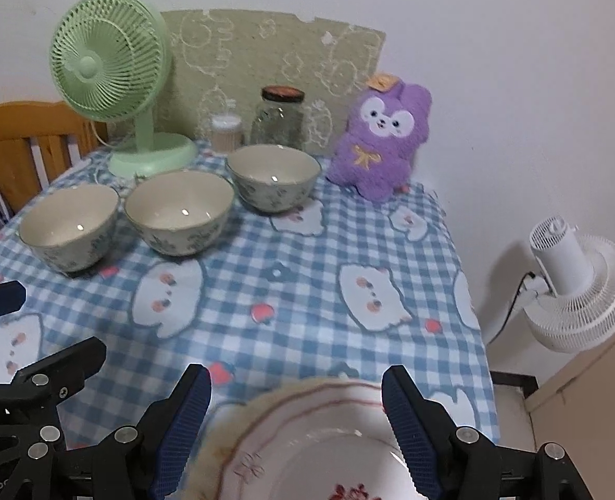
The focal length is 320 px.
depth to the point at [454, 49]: 45.1 centimetres.
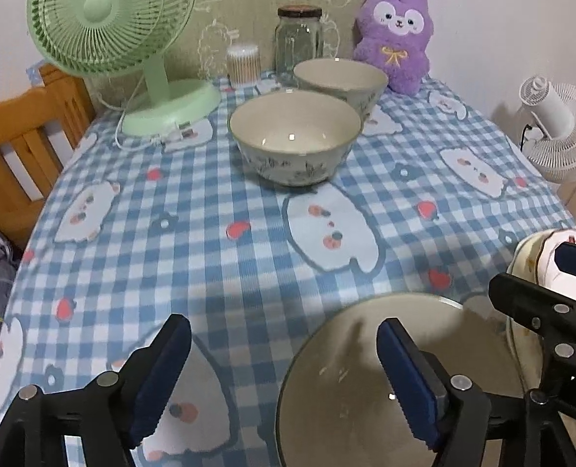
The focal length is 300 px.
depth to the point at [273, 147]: 30.4 centimetres.
